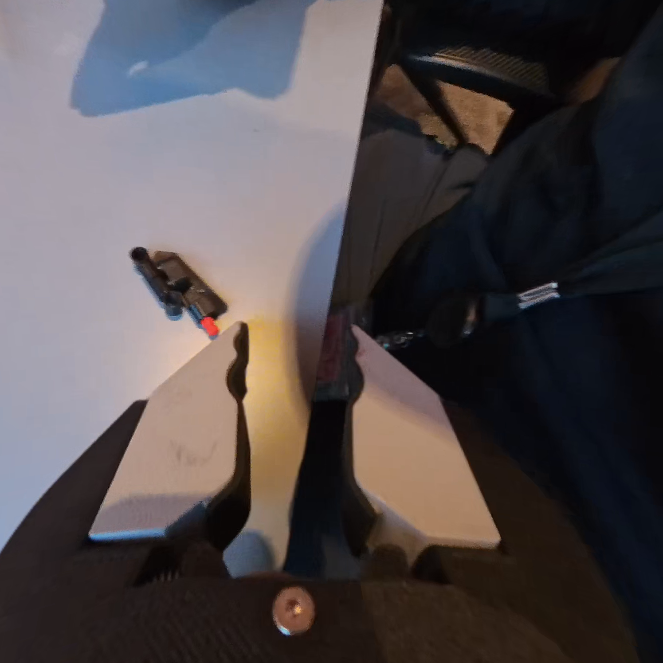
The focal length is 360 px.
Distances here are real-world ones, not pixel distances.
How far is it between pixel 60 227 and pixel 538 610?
0.193 metres

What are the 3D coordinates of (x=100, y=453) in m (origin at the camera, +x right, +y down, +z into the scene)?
(-0.051, 0.027, 0.071)

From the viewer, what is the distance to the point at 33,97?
0.529ft

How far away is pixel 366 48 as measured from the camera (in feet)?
0.778

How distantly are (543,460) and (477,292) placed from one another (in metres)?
0.085

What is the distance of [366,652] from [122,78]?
0.239 metres

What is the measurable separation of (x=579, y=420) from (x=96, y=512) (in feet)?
0.553

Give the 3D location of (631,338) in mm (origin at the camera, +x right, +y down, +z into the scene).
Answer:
(112, 5, 147)

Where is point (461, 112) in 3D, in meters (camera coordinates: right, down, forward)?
(0.407, -0.692, 1.276)

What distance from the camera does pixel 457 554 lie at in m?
0.060

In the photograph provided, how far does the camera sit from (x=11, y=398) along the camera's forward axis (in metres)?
0.119

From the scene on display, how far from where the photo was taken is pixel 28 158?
5.94 inches

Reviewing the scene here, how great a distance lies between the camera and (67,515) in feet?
0.192

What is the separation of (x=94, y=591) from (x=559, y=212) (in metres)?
0.219

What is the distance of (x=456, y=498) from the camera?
6.9 cm

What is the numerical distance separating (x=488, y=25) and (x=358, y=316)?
245 millimetres

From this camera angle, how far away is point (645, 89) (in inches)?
6.79

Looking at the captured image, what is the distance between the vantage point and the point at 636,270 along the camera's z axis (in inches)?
5.90
